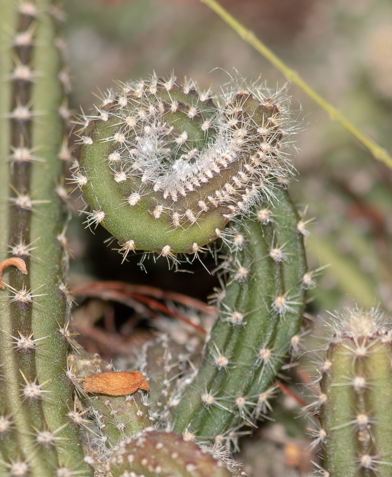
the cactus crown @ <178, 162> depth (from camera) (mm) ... 191
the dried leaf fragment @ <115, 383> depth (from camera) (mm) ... 188
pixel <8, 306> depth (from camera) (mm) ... 186
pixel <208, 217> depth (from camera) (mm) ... 181
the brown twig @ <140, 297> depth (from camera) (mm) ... 241
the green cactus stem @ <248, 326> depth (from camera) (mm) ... 197
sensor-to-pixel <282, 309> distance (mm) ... 195
